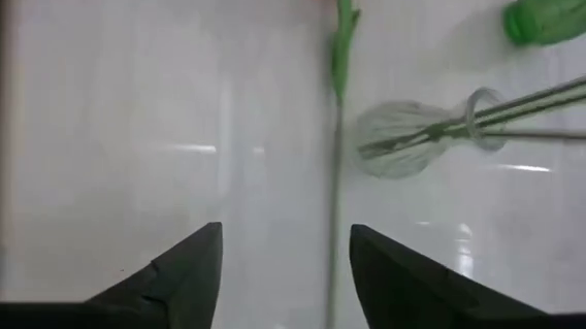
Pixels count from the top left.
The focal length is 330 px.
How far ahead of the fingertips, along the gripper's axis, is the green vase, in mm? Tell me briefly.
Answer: 289 millimetres ahead.
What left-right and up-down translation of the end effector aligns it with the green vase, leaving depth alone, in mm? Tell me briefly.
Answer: Move the gripper 293 millimetres right and 94 millimetres up.
